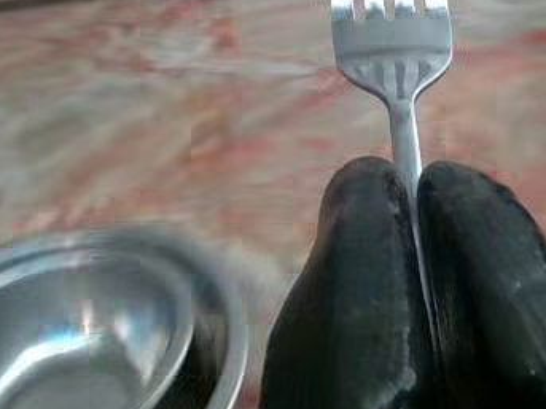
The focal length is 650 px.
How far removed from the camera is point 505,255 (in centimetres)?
6.6

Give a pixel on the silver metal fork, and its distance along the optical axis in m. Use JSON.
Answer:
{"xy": [392, 43], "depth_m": 0.118}

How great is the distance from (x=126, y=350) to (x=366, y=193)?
0.15 m

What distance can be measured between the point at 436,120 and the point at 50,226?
0.22 m

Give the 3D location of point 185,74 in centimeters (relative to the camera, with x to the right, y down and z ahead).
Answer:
(-6.9, -10.5, 52.3)

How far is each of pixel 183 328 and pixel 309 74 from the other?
1.068 ft

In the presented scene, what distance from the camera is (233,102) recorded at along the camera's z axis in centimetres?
45.5

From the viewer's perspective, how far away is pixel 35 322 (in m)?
0.22

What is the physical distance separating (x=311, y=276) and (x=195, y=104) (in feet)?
1.33

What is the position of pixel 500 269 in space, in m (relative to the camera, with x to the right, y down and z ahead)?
(0.023, 0.007, 0.064)

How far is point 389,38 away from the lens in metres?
0.12

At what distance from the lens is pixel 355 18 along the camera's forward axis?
129 millimetres

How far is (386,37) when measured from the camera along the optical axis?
0.391 ft

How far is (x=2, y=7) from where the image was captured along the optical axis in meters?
0.84

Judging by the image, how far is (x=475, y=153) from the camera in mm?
332
